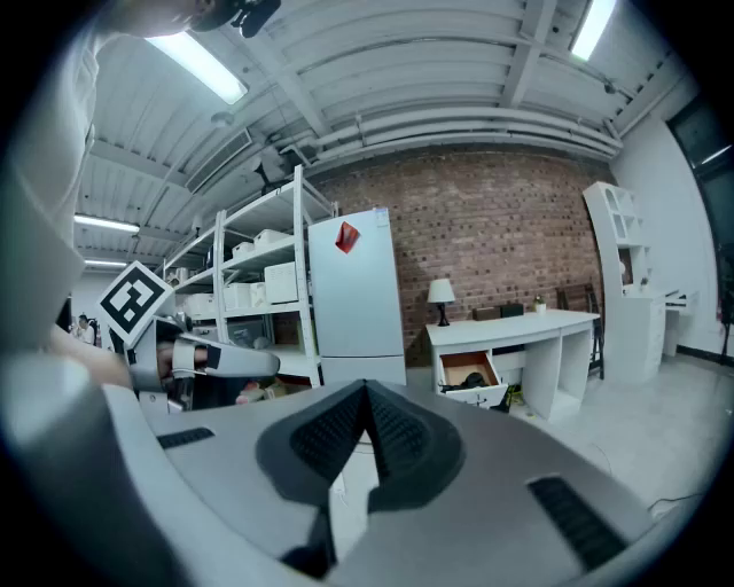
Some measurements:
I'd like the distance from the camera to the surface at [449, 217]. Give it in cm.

Approx. 140.0 cm

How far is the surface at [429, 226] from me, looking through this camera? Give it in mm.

Approx. 1444 mm

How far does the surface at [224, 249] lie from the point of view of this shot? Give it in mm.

Approx. 1342 mm

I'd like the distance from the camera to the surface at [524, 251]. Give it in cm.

Approx. 122.8 cm

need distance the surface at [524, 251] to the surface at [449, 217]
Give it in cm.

Approx. 77.5 cm

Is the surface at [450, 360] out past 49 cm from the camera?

Yes

